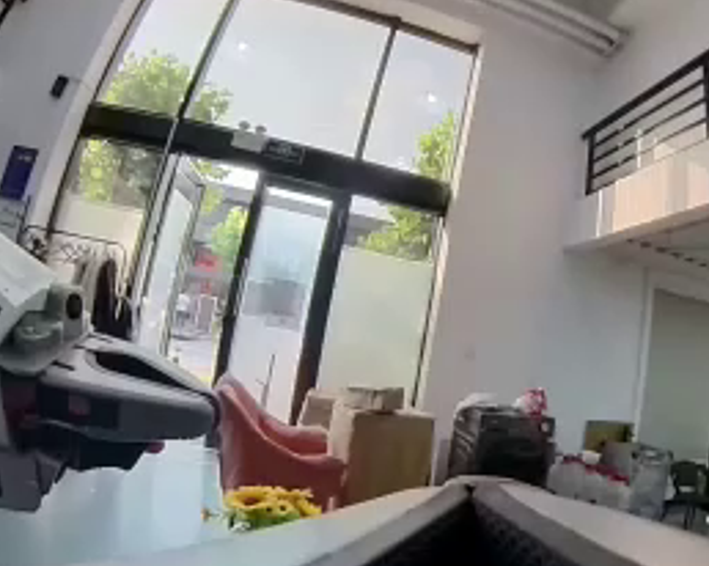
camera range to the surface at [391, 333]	12 feet.
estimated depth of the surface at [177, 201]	13 feet.
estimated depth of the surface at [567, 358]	12 feet.
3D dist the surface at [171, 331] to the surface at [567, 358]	12 feet.
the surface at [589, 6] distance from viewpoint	12 feet.
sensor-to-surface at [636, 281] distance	12 feet.
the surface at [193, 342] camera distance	13 feet.
